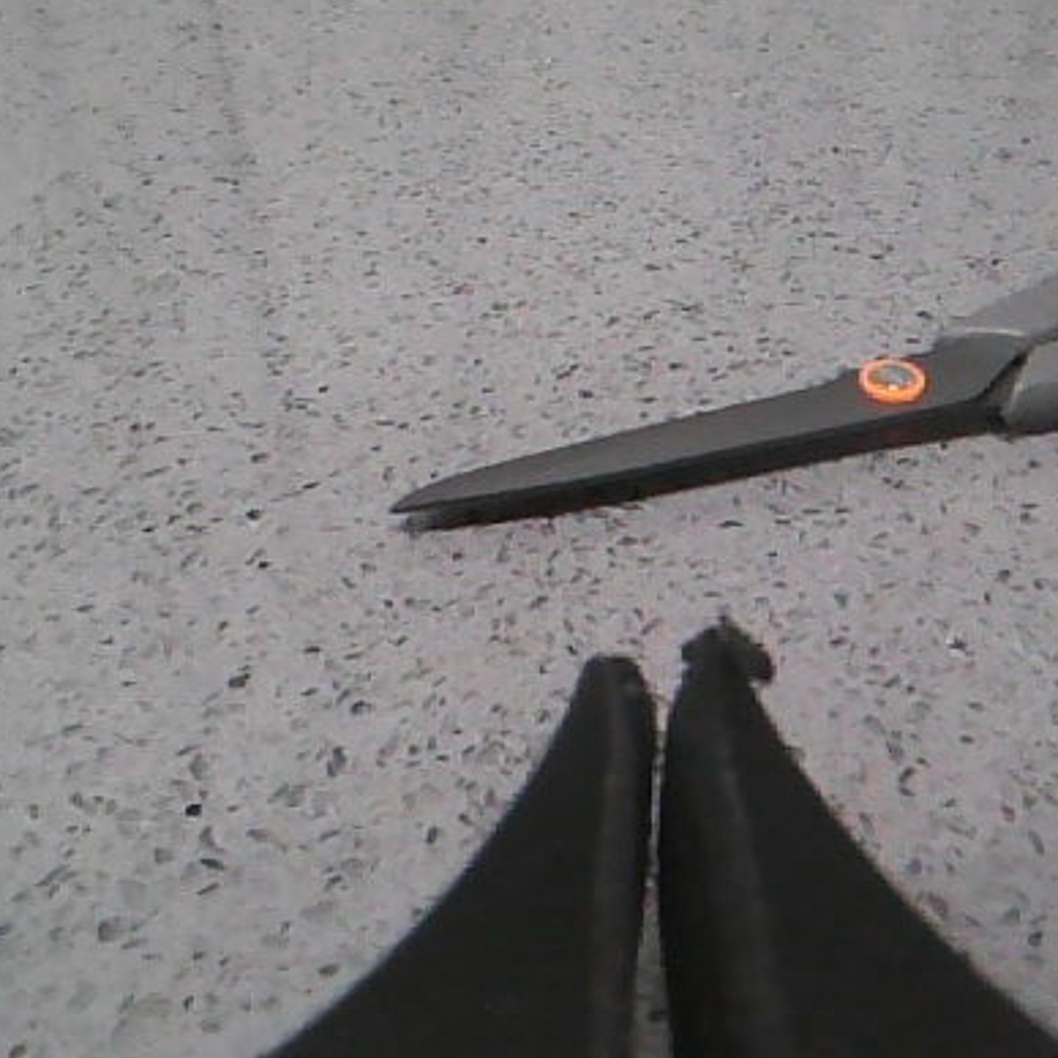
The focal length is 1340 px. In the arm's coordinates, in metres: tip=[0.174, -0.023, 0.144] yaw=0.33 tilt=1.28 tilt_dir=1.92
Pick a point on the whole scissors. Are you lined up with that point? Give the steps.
Whole scissors: pixel (985, 364)
Where the gripper would land if lowered vertically: (658, 1009)
Offset right in the image ≈ 0.055 m
Offset up in the image ≈ 0.107 m
Image right, in the arm's axes = (cos(yaw), sin(yaw)) = (cos(0.33), sin(0.33)) = (0.946, 0.324)
Image up, in the arm's axes = (-sin(yaw), cos(yaw)) = (-0.324, 0.946)
Move = offset right × image right + offset up × image up = 0.055 × (0.946, 0.324) + 0.107 × (-0.324, 0.946) = (0.017, 0.119) m
Goal = tip + move = (0.174, -0.023) + (0.017, 0.119) = (0.191, 0.096) m
Distance to move = √(0.017² + 0.119²) = 0.120 m
Lined up (within 0.02 m)? 0.120 ≥ 0.02, so no
